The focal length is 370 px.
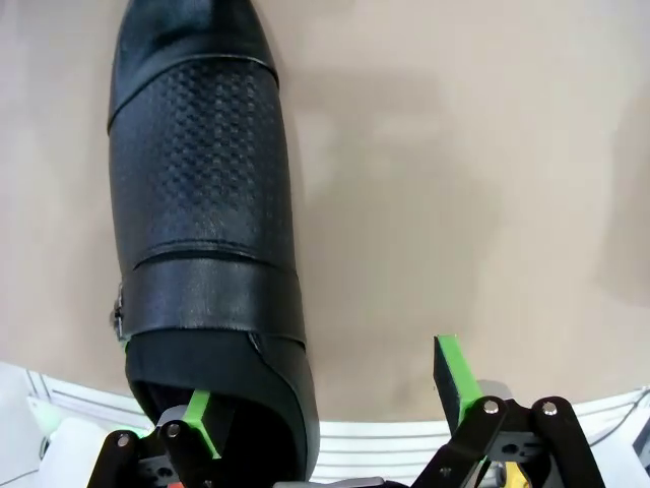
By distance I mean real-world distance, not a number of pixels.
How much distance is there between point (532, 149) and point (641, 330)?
19.5cm

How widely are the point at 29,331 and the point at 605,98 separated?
0.424 meters

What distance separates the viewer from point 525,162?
175 mm

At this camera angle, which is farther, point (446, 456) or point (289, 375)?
point (289, 375)

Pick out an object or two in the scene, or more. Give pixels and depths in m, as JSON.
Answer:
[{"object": "shoe", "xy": [204, 234], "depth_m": 0.116}]

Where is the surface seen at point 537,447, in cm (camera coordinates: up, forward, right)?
(-5.5, 8.1, 5.9)

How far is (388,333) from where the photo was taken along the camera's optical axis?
0.684ft

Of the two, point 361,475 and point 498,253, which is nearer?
point 498,253

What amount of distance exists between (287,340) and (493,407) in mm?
69

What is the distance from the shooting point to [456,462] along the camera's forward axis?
72mm

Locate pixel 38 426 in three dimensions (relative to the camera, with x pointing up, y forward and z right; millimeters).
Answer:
(-288, 415, -474)

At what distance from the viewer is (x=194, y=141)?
0.122 m

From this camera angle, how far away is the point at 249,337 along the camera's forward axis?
0.360 ft

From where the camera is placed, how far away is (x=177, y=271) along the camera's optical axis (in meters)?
0.112

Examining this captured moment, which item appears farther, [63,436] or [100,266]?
[63,436]

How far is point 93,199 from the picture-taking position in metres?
0.179

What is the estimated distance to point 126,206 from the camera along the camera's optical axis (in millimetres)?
127
